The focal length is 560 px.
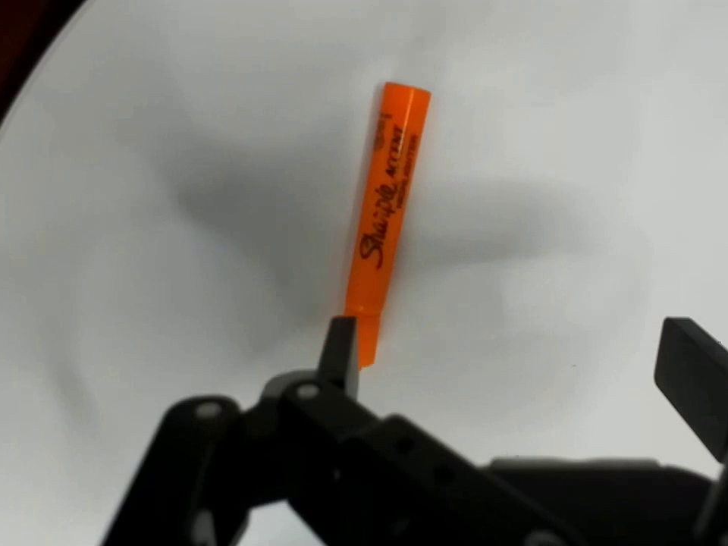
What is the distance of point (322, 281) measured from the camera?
9.41 inches

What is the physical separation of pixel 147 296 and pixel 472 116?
0.15 m

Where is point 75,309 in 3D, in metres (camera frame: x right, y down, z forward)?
(-0.116, 0.015, 0.234)

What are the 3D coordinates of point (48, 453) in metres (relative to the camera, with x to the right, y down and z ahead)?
(-0.136, 0.078, 0.250)

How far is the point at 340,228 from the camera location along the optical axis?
9.18 inches

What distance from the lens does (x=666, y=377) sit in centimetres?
15.0

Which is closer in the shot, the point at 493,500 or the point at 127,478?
the point at 493,500

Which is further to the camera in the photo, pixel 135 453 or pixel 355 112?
pixel 135 453

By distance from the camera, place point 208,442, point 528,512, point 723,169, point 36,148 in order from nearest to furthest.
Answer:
1. point 528,512
2. point 208,442
3. point 36,148
4. point 723,169

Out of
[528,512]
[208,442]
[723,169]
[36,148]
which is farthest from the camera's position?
[723,169]

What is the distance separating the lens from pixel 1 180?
21.7cm

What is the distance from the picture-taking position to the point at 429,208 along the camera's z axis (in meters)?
0.23

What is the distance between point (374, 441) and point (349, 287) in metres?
0.15

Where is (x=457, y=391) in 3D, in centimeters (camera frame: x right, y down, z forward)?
(4.4, 5.6, 26.1)

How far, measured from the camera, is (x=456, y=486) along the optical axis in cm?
8.1

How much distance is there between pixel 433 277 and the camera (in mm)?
243

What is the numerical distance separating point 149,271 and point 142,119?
2.34 inches

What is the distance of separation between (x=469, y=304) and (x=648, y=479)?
0.524 feet

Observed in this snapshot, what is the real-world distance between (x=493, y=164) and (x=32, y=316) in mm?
196

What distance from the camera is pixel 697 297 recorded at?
0.26m

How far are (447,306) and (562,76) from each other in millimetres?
107

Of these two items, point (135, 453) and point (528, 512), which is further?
point (135, 453)

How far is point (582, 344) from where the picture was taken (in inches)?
10.15
